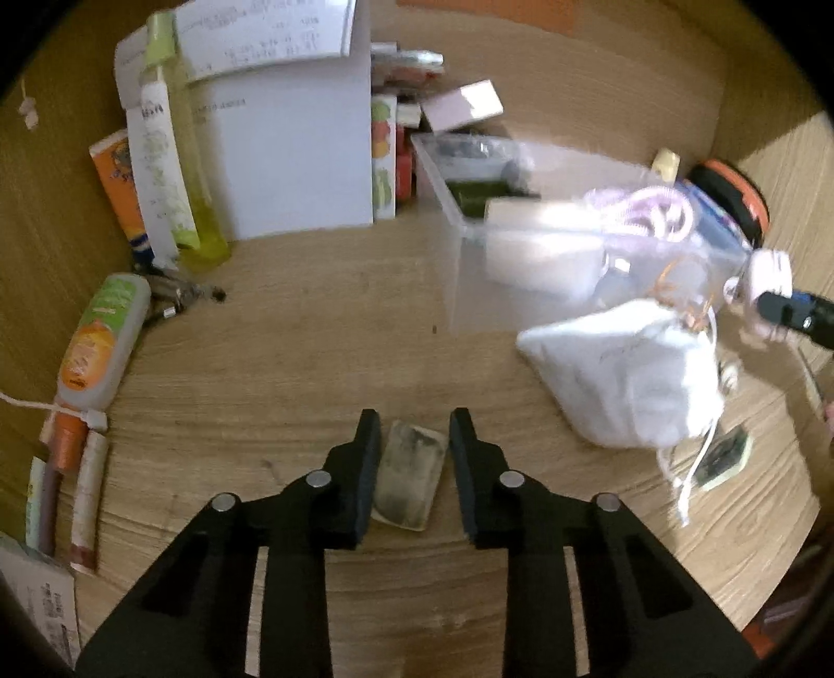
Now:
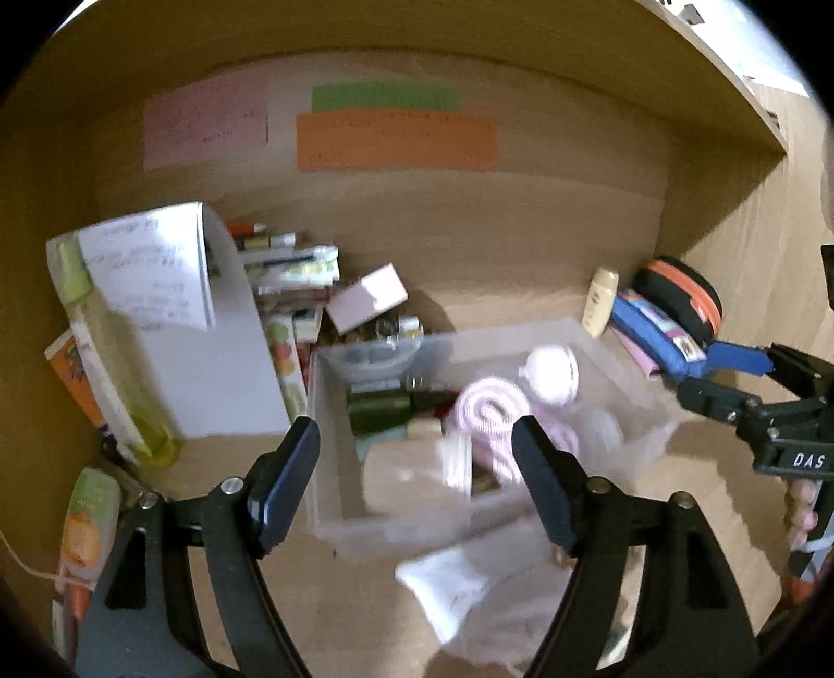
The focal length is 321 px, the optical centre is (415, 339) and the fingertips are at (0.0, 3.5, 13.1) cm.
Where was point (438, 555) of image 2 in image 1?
[562, 323]
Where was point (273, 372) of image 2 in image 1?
[369, 150]
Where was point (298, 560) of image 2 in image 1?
[389, 339]
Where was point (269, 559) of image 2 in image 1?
[352, 337]
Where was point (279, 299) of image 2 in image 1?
[390, 75]
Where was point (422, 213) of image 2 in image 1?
[511, 56]
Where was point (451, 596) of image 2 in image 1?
[595, 356]
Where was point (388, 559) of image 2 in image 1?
[498, 336]
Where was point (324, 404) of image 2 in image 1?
[438, 173]
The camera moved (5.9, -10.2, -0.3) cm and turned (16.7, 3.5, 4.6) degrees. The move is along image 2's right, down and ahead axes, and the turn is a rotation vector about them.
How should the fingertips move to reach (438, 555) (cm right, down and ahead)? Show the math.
Same point in image 1: (562, 323)
Lens distortion: too large to triangulate
Depth by eye ≈ 16.6 cm
Right of the camera ≈ 1.4 cm
Down from the camera ≈ 13.5 cm
Offset = (right, down, depth) - fingertips = (1.4, 13.5, 16.6) - (0.0, 3.5, 13.1) = (1.4, 10.0, 3.5) cm
Between the fingers? no
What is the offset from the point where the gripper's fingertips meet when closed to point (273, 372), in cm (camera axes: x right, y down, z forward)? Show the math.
Same point in image 1: (369, 150)
Lens distortion: too large to triangulate
Depth by eye ≈ 24.2 cm
Right of the camera ≈ -11.6 cm
Down from the camera ≈ 2.7 cm
Offset = (right, down, depth) - fingertips = (-11.6, 2.7, 24.2) - (0.0, 3.5, 13.1) = (-11.6, -0.8, 11.1) cm
Between the fingers? no
